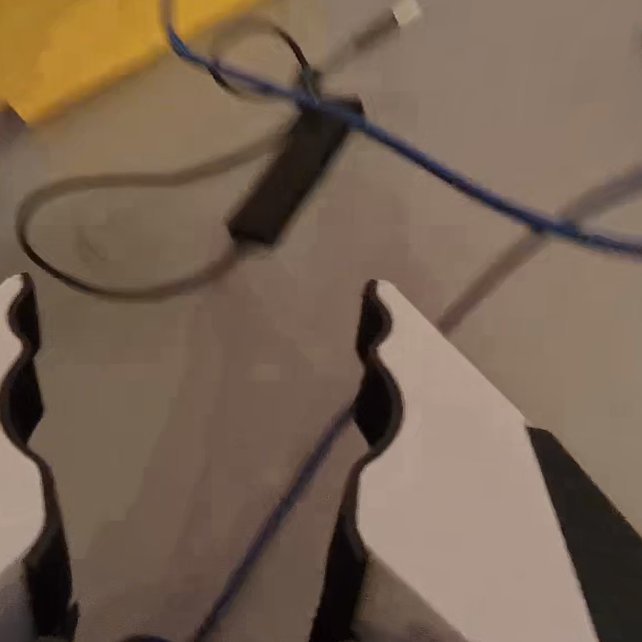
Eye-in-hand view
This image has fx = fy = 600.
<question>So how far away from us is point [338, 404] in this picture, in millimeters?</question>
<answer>About 264mm.</answer>
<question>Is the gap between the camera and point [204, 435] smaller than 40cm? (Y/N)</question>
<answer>Y.</answer>
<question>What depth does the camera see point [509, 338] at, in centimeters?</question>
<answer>About 26.3cm.</answer>
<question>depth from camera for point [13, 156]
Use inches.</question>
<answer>About 18.4in.</answer>
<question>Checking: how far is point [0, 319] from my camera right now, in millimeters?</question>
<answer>About 102mm.</answer>
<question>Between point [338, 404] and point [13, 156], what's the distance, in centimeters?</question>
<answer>About 37.7cm.</answer>
